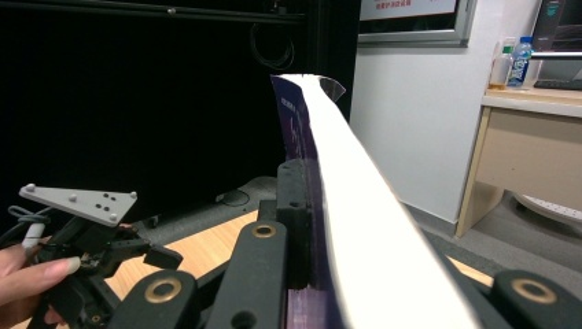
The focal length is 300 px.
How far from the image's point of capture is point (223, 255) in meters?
0.473

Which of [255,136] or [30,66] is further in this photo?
[255,136]

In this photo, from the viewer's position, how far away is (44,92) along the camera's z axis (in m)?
1.035

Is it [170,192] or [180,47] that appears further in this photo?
[170,192]

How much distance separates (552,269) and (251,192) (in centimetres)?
159.4

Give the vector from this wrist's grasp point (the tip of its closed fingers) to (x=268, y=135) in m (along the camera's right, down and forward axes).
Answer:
(-0.137, -0.181, 1.663)

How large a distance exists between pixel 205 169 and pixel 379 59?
1.103 m

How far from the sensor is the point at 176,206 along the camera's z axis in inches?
62.85

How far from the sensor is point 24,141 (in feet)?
3.458

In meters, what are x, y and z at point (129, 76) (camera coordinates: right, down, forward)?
(-0.640, -0.353, 1.185)

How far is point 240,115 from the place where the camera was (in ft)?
5.288

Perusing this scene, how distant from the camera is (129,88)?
120.4cm

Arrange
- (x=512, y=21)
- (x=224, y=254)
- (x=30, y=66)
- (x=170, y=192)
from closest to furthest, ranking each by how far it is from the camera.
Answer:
(x=224, y=254) → (x=30, y=66) → (x=512, y=21) → (x=170, y=192)

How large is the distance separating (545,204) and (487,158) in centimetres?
57.6

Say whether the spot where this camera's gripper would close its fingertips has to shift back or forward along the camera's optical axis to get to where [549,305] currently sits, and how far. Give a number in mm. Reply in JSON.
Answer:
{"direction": "back", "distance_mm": 57}

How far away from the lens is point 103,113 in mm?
1181

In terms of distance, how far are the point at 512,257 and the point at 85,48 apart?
197.5 cm

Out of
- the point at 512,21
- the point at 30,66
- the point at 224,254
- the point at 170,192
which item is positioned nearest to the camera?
the point at 224,254

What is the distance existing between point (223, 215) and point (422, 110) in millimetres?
1226

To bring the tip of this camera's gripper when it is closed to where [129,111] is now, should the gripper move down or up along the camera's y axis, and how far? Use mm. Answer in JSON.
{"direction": "up", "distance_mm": 227}

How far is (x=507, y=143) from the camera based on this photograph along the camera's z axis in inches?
49.38

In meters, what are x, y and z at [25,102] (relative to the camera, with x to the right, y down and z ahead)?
(-0.904, -0.213, 1.012)

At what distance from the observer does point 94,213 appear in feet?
0.809

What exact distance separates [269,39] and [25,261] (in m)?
1.452

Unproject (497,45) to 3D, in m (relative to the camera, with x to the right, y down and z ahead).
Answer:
(0.837, -0.478, 1.192)

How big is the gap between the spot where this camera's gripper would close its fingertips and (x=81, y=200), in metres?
0.230

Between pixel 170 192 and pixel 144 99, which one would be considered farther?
pixel 170 192
